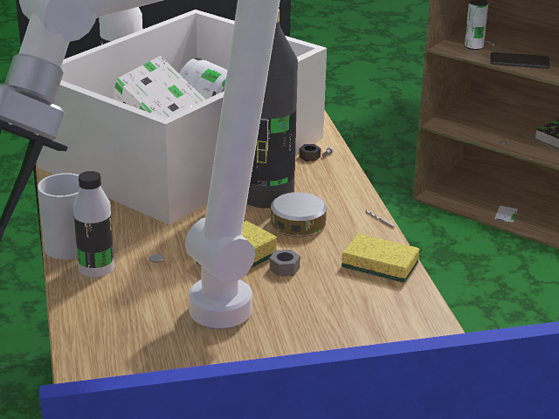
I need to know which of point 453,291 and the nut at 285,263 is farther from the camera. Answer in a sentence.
Point 453,291 is more distant.

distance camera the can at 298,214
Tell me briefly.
Somewhere near 1.67m.

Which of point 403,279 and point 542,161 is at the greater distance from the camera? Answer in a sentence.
The more distant is point 542,161.

